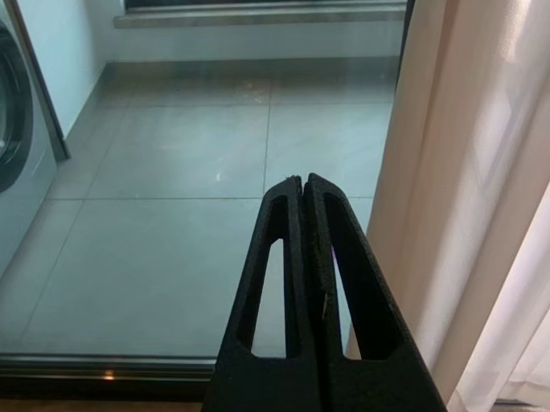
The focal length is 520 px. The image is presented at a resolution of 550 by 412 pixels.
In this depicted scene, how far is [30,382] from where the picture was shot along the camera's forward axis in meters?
0.99

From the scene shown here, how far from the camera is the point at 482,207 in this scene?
1.935 feet

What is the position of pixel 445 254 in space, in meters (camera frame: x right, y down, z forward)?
(0.206, 0.060, 0.630)

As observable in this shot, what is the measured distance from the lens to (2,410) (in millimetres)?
964

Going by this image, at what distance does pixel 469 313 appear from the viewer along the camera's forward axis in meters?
0.68

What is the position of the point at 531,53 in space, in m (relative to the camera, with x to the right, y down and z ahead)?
(0.241, -0.144, 0.491)

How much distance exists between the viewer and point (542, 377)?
2.920ft

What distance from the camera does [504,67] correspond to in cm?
50.1

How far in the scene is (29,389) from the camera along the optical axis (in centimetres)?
99.8

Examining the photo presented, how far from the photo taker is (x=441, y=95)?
50.5 centimetres

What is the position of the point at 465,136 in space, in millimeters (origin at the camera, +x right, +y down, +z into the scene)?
(196, -71, 536)

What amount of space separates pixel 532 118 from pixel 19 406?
3.275ft

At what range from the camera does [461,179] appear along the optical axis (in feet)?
1.87

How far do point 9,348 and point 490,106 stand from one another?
1.02 m
